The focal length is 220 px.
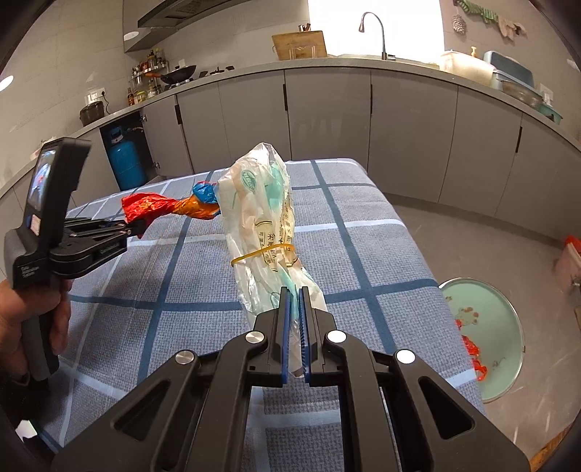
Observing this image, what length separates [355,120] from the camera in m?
0.947

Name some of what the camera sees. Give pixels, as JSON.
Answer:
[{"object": "clear plastic bag", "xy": [265, 218]}, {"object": "pale green round bin", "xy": [483, 327]}]

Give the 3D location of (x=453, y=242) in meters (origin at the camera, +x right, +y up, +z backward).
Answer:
(0.808, -0.019, -0.906)

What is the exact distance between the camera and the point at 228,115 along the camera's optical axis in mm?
1159

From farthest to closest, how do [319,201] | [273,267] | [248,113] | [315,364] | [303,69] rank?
[248,113], [303,69], [319,201], [273,267], [315,364]

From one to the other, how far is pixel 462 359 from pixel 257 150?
23.3 centimetres

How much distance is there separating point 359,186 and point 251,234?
270 millimetres

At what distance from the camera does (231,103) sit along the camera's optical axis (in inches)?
43.48

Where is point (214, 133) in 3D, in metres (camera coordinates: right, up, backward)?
(-0.496, 0.677, -1.279)

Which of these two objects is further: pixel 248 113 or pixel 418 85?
pixel 248 113

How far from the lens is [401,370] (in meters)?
0.056

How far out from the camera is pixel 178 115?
1.256m

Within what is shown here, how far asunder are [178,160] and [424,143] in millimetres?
1668

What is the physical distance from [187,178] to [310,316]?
1.434 ft

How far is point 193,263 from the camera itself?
9.54 inches

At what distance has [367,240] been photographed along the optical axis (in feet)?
0.818

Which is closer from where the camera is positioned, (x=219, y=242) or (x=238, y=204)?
(x=238, y=204)

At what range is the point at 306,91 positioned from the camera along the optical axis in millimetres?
935
